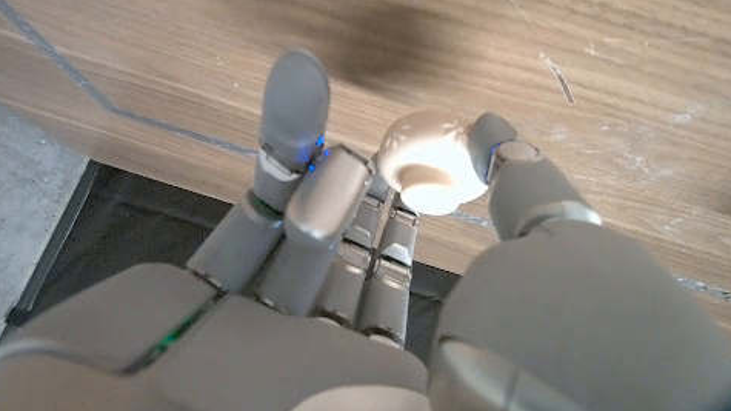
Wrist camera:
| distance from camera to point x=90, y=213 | 60cm. |
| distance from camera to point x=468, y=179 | 13cm. |
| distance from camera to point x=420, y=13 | 16cm. |
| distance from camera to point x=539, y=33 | 16cm. |
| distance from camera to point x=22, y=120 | 51cm. |
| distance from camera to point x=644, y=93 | 17cm. |
